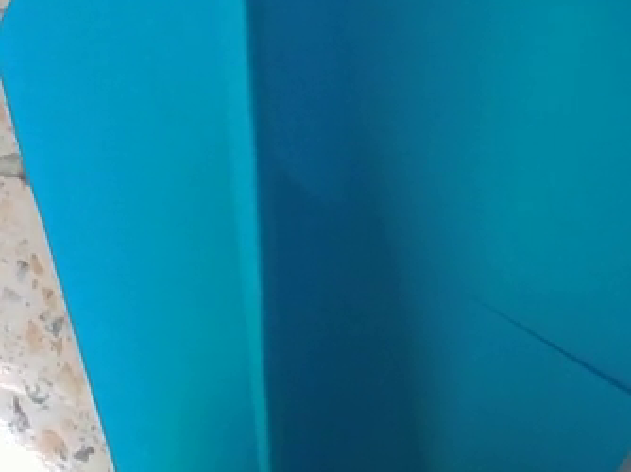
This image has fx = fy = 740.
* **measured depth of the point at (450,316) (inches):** 3.6
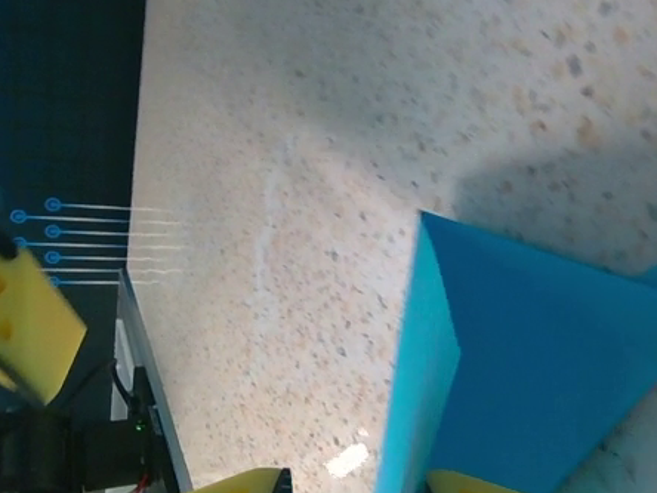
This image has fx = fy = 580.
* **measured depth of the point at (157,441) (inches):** 20.8
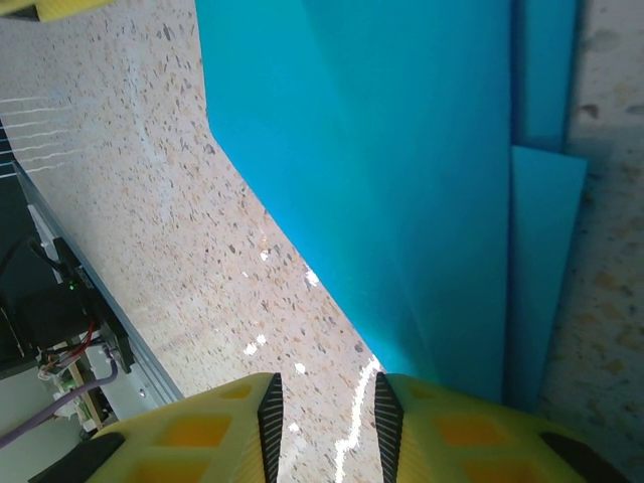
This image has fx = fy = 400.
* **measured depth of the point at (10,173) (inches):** 24.2
